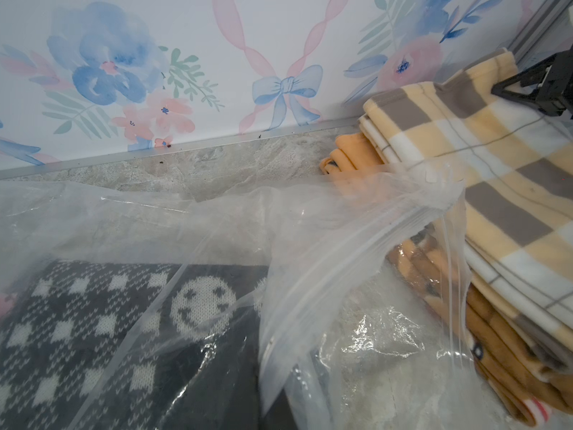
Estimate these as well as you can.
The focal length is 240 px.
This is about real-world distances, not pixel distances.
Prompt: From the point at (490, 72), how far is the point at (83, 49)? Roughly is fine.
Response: About 670 mm

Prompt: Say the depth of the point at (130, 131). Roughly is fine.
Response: About 433 mm

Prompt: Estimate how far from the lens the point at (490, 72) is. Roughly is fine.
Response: About 474 mm

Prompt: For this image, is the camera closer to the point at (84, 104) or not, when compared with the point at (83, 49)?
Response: No

